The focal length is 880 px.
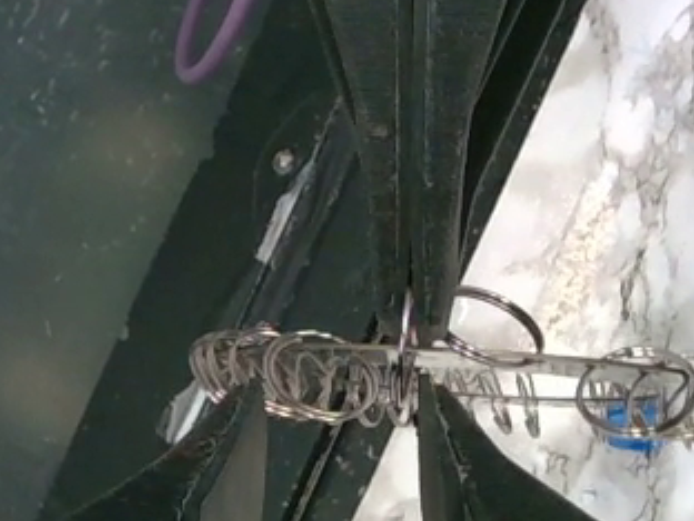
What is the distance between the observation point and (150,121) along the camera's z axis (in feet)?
1.550

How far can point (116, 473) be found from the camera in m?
0.424

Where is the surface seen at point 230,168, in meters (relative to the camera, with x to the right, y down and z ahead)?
(-0.058, -0.046, 0.443)

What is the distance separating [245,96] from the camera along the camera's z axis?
1.479ft

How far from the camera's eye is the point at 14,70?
0.525 meters

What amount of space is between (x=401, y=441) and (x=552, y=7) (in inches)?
9.47

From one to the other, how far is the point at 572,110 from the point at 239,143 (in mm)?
166

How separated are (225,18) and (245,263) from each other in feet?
0.452

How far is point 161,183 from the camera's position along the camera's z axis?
0.459 m

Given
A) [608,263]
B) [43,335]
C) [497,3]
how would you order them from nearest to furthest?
1. [497,3]
2. [608,263]
3. [43,335]

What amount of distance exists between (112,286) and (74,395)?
0.192 feet

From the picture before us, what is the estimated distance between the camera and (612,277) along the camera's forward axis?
356mm

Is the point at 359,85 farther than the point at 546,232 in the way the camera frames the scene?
No

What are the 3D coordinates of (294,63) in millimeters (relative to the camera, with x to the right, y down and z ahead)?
(-26, -99, 444)

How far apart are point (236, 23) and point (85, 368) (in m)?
0.196

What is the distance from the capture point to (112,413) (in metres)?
0.434

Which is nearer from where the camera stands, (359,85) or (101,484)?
(359,85)

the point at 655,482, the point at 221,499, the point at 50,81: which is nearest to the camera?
the point at 221,499

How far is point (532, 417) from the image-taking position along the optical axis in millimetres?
335

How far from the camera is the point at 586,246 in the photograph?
1.193 ft

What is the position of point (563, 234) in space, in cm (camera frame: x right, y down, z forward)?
(9.2, -1.1, 36.9)

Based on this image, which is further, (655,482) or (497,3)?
(655,482)

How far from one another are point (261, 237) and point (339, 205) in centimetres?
4.2
